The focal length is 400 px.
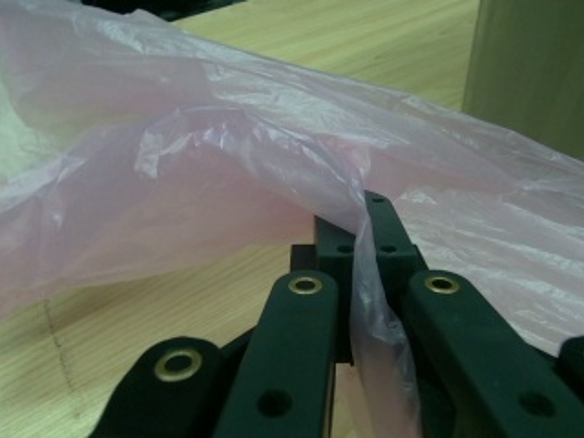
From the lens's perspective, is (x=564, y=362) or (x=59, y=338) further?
(x=59, y=338)

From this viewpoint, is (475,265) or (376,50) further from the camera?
(376,50)

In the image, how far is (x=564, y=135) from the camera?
20.0 centimetres

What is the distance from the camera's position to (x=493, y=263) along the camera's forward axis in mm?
179

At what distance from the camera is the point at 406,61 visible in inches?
12.58

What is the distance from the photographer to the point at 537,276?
0.17 m

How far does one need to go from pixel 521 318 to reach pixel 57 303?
0.21m

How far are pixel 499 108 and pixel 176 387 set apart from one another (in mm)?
227

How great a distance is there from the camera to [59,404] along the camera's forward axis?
163 mm

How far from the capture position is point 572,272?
17.5 cm

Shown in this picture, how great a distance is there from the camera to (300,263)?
0.09 meters

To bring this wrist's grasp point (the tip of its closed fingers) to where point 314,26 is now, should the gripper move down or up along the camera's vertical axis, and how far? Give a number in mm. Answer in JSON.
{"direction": "up", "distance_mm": 190}

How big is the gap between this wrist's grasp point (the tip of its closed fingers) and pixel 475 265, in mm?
97

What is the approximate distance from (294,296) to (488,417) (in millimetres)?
36

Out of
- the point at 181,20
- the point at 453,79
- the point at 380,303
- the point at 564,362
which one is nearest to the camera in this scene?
the point at 564,362

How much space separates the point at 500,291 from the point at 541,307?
0.02 m

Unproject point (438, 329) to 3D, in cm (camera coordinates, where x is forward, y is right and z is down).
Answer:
(6.3, 2.4, 1.8)

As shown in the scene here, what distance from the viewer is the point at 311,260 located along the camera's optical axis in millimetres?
94

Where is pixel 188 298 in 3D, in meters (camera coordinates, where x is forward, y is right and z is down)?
(0.190, -0.048, 0.037)

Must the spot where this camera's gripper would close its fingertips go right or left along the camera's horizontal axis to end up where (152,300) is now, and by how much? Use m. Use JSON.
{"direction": "left", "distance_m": 0.082}

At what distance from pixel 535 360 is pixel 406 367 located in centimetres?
2.5

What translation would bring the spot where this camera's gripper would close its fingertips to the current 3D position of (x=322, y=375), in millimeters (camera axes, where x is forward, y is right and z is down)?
(-58, -13, 14)

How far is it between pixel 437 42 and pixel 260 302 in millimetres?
283

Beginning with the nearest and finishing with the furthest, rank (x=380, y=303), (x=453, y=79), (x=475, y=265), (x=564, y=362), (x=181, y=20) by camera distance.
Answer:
(x=564, y=362) < (x=380, y=303) < (x=475, y=265) < (x=453, y=79) < (x=181, y=20)

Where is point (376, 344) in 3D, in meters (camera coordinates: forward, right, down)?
(0.078, 0.017, 0.025)

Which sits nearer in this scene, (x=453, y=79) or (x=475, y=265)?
(x=475, y=265)

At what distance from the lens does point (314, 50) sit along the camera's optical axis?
340mm
